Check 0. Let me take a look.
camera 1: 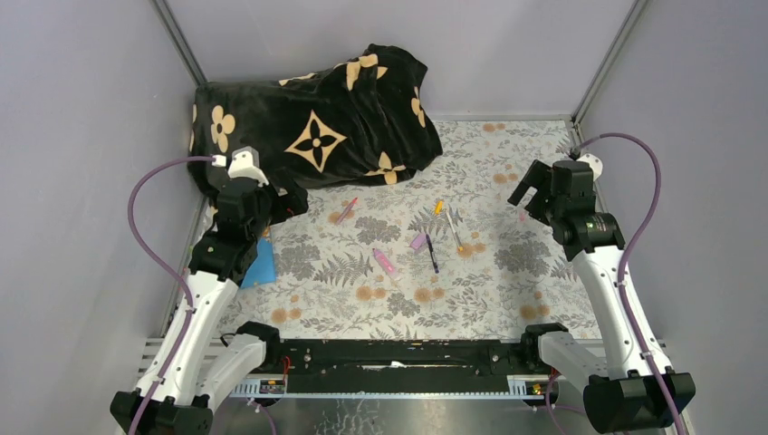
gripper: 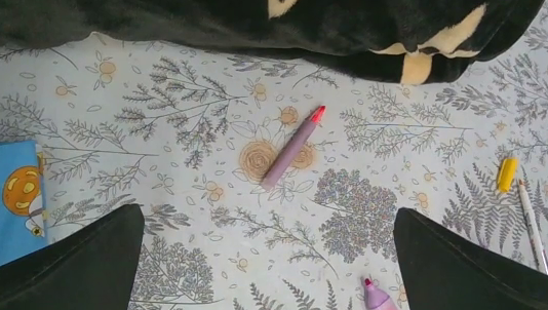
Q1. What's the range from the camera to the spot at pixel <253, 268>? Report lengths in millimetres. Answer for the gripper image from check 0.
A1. About 383 mm.

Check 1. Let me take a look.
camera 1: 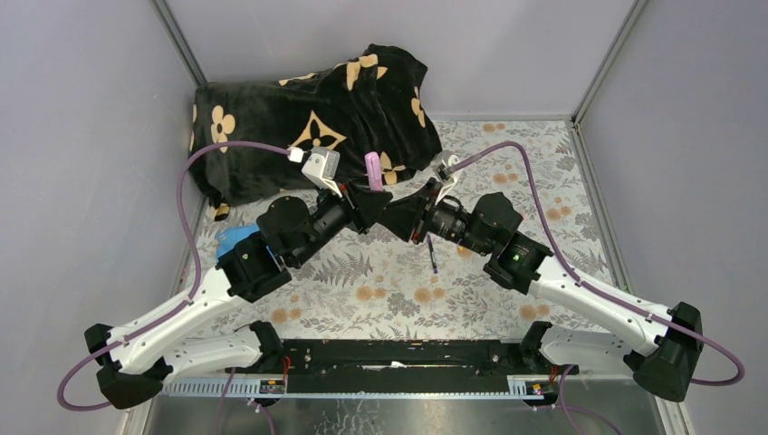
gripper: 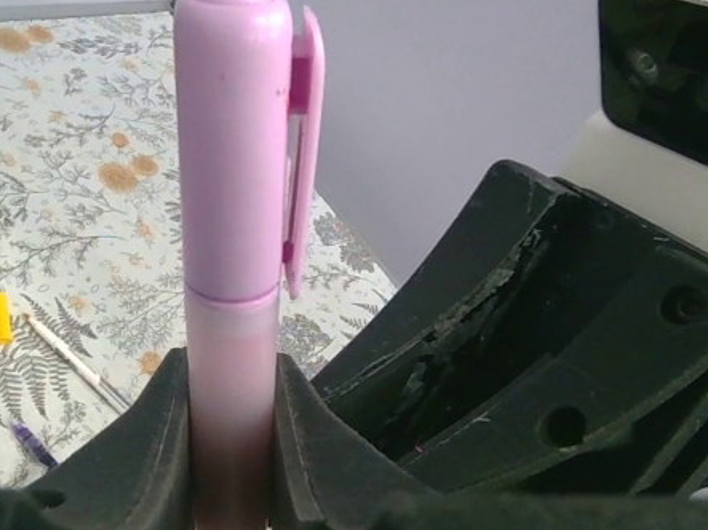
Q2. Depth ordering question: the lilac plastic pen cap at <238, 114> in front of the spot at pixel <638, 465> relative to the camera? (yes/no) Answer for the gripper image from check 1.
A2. yes

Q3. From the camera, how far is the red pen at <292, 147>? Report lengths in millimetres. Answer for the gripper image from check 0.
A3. Estimated at 414 mm.

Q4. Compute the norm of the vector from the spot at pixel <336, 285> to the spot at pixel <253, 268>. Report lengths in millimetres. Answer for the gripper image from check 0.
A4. It's about 80 mm.

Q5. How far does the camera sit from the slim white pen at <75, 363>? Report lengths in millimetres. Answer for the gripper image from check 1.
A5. Depth: 515 mm.

